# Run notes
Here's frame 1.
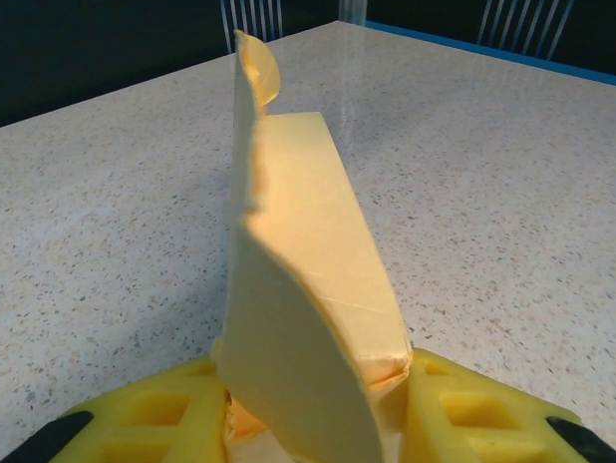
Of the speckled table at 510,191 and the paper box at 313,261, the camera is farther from the speckled table.
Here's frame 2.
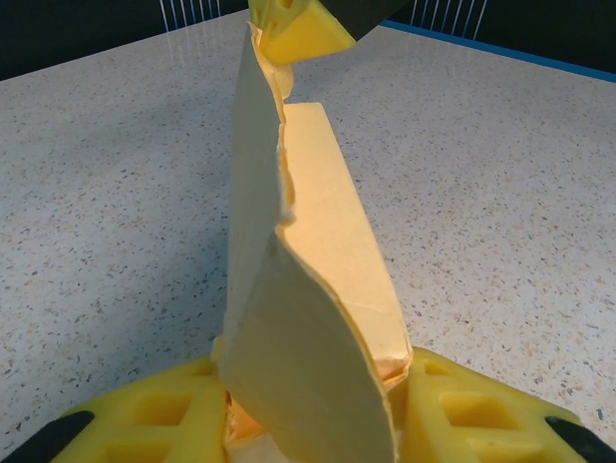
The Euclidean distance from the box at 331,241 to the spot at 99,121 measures 36.5 centimetres.
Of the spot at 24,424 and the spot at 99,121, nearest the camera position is the spot at 24,424.
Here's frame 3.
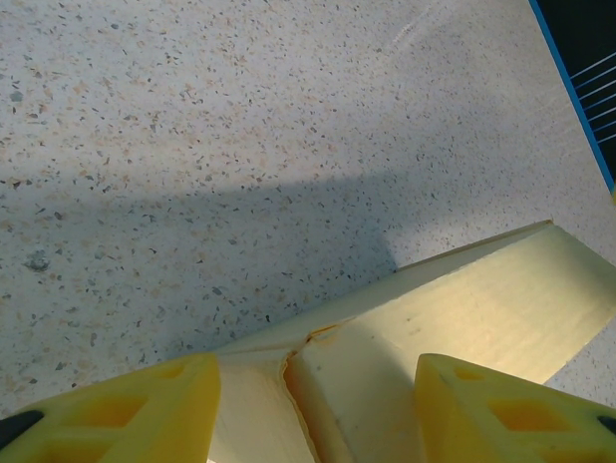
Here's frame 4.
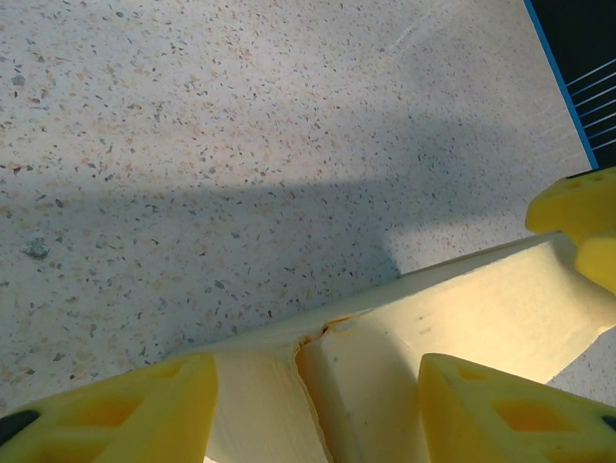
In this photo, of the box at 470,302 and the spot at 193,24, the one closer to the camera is the box at 470,302.
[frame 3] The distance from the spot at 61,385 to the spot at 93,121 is 11.3 centimetres.
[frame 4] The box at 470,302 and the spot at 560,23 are 70.5 centimetres apart.
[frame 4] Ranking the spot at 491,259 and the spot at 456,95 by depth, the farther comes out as the spot at 456,95.
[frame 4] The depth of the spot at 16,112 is 15.5 centimetres.
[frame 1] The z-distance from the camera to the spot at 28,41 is 43.0 centimetres.
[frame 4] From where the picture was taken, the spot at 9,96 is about 15.5 centimetres away.
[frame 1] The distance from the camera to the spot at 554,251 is 26.7 centimetres.
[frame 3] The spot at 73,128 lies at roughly 17.1 centimetres from the camera.
